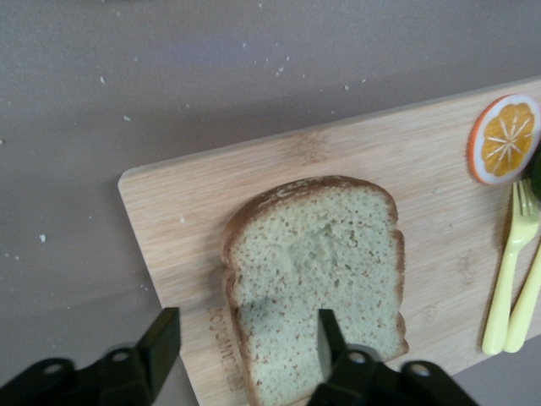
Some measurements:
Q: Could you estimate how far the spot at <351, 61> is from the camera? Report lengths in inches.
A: 7.1 in.
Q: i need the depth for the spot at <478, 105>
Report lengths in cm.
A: Approximately 20.0 cm.
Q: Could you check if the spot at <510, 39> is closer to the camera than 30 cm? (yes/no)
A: Yes
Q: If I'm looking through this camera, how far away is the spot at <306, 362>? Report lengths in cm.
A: Maybe 20.6 cm.
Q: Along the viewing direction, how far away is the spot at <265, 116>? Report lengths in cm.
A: The depth is 17.7 cm.
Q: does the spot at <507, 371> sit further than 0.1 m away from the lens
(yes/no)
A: Yes
